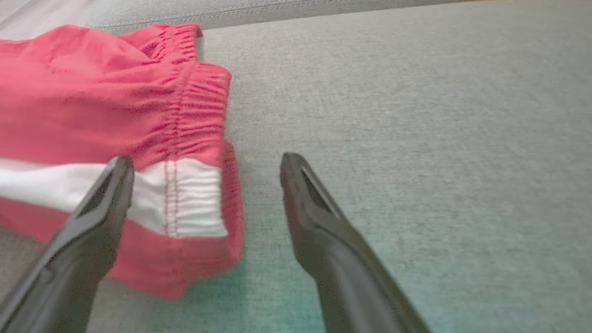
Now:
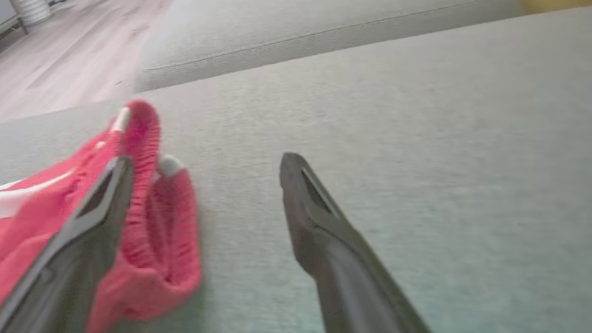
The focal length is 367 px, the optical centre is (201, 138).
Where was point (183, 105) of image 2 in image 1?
hidden
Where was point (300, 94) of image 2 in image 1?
[239, 52]
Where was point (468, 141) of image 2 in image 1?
[386, 100]
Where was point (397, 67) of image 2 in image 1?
[334, 34]
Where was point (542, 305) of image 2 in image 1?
[427, 243]
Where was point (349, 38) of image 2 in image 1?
[300, 13]
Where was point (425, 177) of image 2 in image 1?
[341, 130]
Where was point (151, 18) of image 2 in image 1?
out of view
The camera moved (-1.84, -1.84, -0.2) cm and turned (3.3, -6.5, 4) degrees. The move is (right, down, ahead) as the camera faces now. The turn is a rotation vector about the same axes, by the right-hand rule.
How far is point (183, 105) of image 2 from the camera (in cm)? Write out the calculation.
Match in image 1: hidden, so can't triangulate
Depth ≈ 31.7 cm
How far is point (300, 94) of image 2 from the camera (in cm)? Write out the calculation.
Match in image 1: (239, 52)
Lens distortion: small
Corrected for the turn = (239, 52) rotated by (-3.3, 6.5, -4) degrees = (276, 69)
Parallax in y = 69 - 94 = -25 px
Pixels from centre = 69 - 138 = -69 px
Depth = (focal length * move down - pixels from centre * move ahead) / parallax = (367 * (-1.84) - (-69) * (-0.2)) / (-25) = (-675.28 - 13.8) / (-25) = -689.08 / (-25) = 27.6 cm
